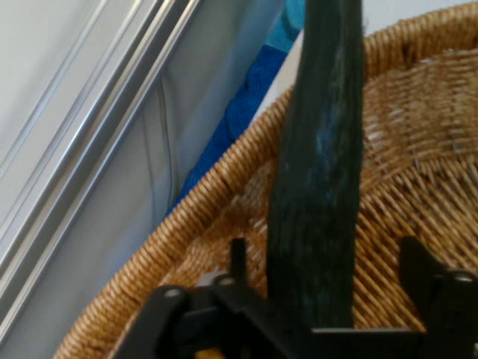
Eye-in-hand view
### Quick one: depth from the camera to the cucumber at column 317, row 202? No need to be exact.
0.17 m

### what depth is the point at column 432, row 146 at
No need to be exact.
0.24 m

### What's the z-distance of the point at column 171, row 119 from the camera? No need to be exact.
0.60 m

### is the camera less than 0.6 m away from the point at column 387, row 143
yes

